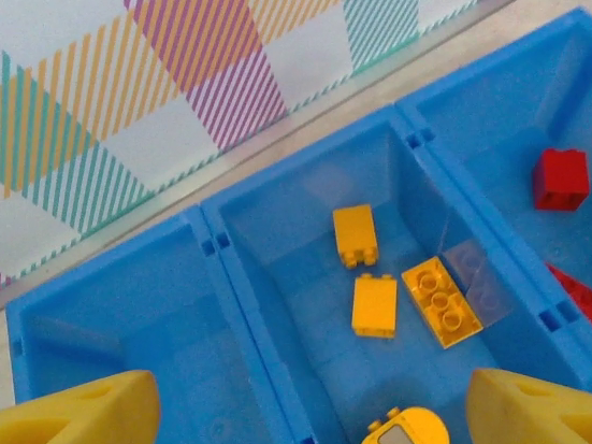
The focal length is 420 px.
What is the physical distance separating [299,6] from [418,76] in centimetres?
15.5

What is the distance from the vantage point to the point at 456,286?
1.036ft

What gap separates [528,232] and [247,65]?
0.963 feet

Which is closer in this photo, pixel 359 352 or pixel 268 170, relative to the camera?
pixel 268 170

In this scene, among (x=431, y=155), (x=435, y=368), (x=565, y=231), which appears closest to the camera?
(x=431, y=155)

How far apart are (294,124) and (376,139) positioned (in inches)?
7.41

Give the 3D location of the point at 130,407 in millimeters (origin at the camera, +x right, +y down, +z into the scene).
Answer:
(-32, 36, 80)

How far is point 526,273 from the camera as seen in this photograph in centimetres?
22.7

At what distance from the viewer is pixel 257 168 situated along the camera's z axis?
0.462m

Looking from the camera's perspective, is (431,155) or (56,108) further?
(56,108)

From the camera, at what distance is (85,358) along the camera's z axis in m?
0.329

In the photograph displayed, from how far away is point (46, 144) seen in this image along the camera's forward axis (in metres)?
0.367

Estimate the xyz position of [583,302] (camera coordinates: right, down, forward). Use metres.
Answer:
(0.207, 0.058, 0.293)

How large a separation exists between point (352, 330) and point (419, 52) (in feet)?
1.078

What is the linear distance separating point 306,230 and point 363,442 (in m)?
0.170

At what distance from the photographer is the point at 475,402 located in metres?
0.088

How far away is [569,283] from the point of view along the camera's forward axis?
30.1cm

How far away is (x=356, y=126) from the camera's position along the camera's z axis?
294 mm

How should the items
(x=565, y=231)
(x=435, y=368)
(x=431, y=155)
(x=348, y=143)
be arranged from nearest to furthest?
(x=431, y=155), (x=348, y=143), (x=435, y=368), (x=565, y=231)

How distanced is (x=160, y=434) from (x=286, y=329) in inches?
5.59

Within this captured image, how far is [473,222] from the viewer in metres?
0.246

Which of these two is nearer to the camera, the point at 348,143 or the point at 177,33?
the point at 348,143

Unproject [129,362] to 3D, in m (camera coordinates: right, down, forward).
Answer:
(-0.147, 0.124, 0.371)
